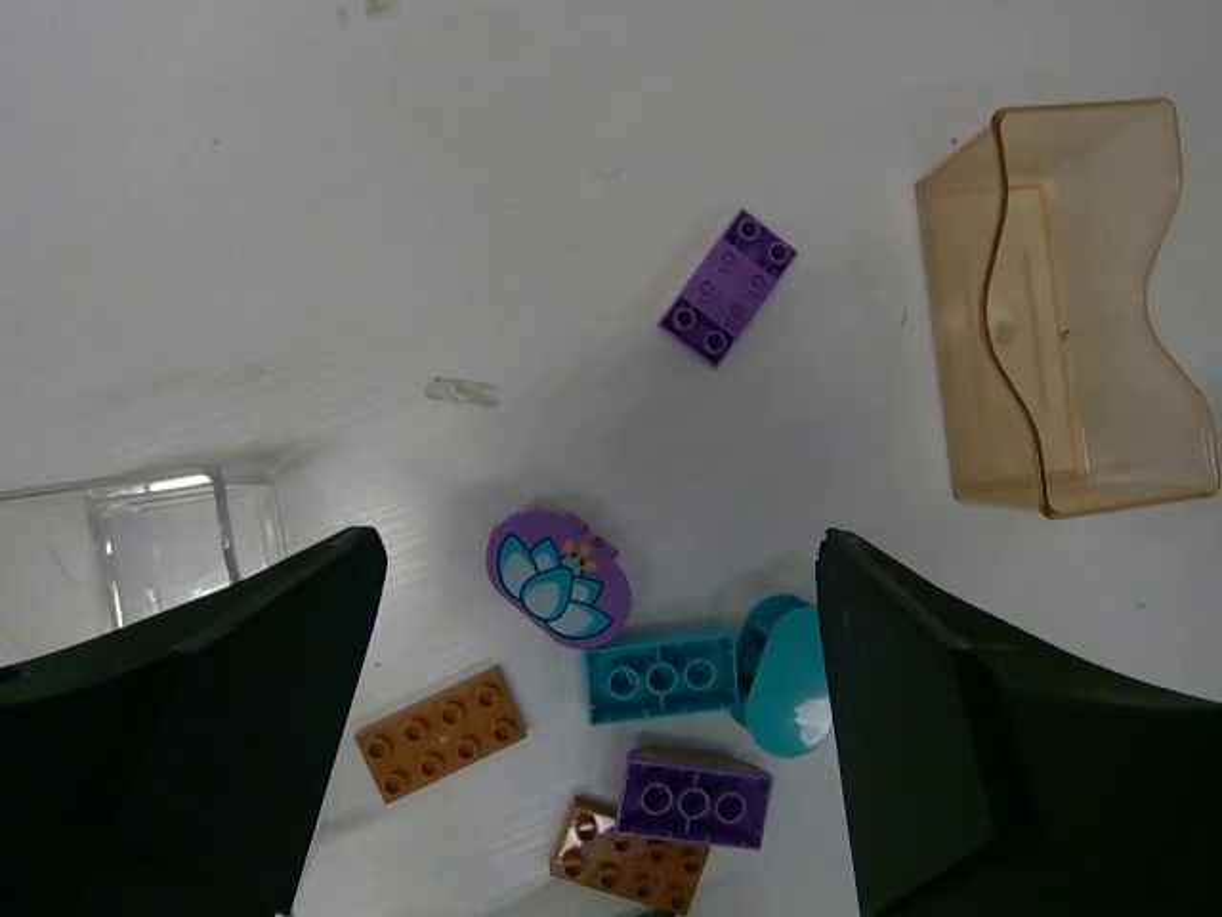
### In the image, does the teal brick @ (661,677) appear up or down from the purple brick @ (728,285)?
Down

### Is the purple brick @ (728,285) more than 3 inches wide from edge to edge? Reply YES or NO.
NO

